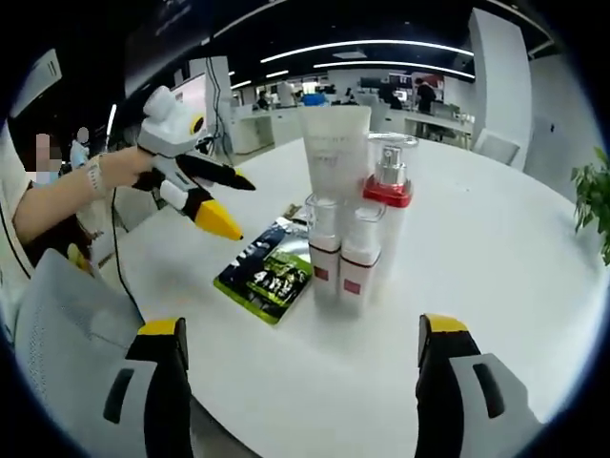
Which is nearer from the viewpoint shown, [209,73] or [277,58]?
[209,73]

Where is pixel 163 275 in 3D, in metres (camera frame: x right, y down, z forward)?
(-0.227, 0.074, 0.269)

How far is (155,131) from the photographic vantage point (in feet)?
0.522

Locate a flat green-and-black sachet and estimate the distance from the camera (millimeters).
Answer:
[269, 274], 252 millimeters

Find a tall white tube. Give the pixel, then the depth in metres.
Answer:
(335, 161), 0.156 metres

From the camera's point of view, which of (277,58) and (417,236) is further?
(277,58)

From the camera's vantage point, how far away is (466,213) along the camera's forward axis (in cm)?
30.9

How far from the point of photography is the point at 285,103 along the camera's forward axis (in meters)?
3.397

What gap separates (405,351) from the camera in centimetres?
15.0

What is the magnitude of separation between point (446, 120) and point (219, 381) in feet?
11.140

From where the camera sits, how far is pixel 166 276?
26.7cm

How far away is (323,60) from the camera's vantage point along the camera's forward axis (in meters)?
3.676

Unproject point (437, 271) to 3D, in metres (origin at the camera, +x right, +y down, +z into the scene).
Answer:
(0.180, 0.055, 0.219)

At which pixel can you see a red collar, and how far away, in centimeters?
(387, 197), 13.6 centimeters

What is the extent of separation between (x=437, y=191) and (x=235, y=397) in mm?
515

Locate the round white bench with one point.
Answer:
(496, 258)

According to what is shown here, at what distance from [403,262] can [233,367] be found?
238 mm

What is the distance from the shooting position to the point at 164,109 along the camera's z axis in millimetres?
151

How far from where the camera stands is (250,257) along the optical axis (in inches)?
11.06

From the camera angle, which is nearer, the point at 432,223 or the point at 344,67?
the point at 432,223

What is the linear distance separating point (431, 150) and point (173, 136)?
866mm
